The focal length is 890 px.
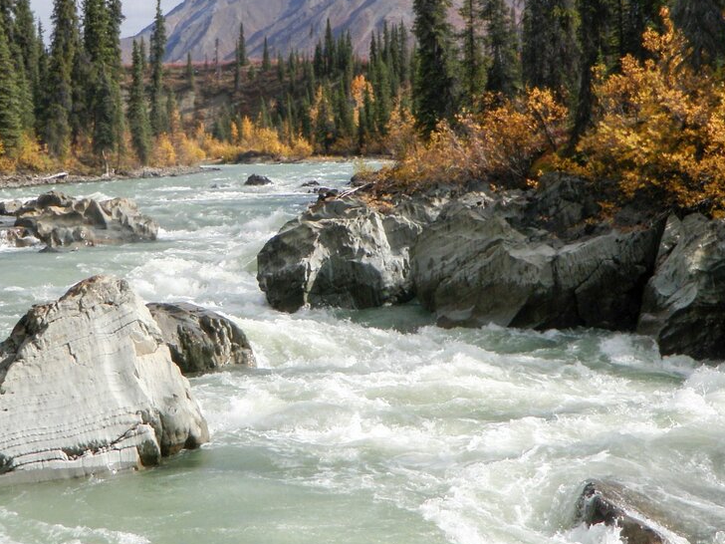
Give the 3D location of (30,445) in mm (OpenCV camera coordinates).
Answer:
(-3591, 1885, 9330)

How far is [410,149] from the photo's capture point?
101ft

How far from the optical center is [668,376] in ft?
46.8

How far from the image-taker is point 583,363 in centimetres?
1506

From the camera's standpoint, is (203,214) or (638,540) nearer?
(638,540)

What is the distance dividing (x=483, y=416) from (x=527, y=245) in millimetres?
7070

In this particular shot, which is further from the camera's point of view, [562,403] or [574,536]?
[562,403]

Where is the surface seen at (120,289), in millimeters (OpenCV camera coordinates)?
(-2997, 218, 10778)

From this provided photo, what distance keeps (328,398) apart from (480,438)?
2.58 m

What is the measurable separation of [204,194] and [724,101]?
37.0 meters

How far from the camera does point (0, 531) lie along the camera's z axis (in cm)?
812

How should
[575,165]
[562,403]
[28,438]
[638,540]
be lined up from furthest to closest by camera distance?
1. [575,165]
2. [562,403]
3. [28,438]
4. [638,540]

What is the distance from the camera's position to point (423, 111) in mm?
40761

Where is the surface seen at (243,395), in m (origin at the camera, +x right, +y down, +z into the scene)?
(-1.72, 1.77, 12.68)

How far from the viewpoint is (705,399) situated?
12.2 m

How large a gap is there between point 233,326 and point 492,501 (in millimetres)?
6659

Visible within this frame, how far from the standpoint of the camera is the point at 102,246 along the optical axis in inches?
1213

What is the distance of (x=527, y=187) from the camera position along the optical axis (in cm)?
2451

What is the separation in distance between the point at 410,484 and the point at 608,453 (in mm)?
2326

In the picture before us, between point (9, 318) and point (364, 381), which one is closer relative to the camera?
point (364, 381)

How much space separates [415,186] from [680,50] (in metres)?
8.12

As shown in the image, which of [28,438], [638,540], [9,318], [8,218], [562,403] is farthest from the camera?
[8,218]

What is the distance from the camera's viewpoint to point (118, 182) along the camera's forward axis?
65622 millimetres
